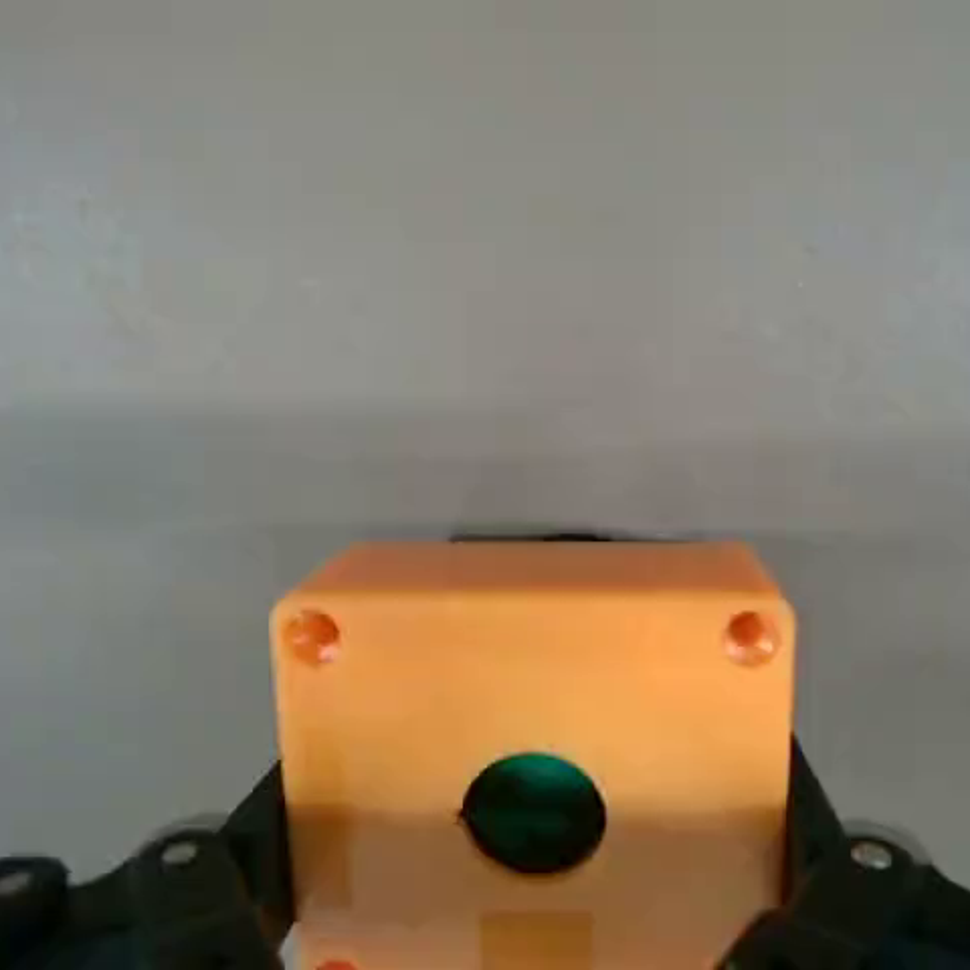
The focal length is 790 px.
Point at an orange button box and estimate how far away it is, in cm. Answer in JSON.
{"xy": [401, 710], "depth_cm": 11.8}
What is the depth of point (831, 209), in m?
0.192
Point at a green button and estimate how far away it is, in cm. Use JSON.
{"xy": [532, 813], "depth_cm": 12.1}
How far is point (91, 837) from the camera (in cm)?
21.5
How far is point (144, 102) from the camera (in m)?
0.189
